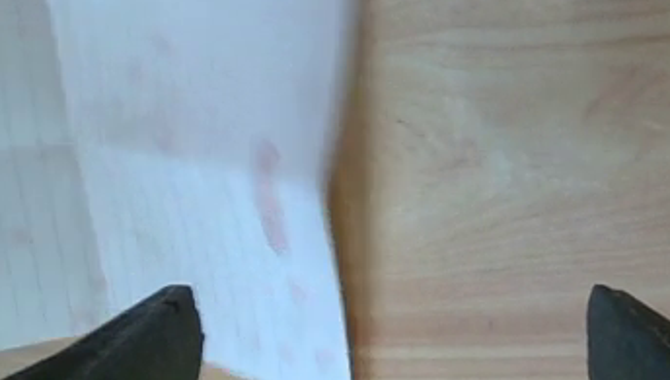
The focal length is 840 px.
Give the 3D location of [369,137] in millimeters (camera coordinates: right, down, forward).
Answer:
(9, -13, 212)

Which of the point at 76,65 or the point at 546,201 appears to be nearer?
the point at 546,201

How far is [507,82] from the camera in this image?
0.19 m

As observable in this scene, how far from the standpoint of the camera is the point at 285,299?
0.24 metres

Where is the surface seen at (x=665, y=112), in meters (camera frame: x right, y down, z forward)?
(0.069, -0.016, 0.170)

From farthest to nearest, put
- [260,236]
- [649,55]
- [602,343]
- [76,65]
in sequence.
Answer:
[76,65]
[260,236]
[649,55]
[602,343]

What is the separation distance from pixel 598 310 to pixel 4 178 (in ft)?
0.64

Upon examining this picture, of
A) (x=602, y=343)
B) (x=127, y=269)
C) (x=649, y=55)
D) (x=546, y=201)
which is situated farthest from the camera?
(x=127, y=269)

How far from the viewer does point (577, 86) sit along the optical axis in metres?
0.18

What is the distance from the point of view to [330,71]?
8.30 inches

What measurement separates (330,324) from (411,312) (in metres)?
0.03

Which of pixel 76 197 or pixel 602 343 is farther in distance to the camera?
pixel 76 197

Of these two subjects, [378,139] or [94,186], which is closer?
[378,139]

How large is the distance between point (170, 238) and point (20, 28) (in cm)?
7.6

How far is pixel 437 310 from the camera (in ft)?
0.72

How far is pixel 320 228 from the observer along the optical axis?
0.22m

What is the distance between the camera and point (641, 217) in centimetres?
18.1

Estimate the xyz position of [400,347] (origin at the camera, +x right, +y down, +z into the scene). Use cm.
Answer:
(1.9, 4.4, 23.1)

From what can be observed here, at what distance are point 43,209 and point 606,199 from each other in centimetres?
17.7

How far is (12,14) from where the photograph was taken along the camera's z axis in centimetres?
25.1

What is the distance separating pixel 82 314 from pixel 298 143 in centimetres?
11.4

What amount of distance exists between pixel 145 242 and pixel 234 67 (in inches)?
2.90

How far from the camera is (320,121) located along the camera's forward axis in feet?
0.71
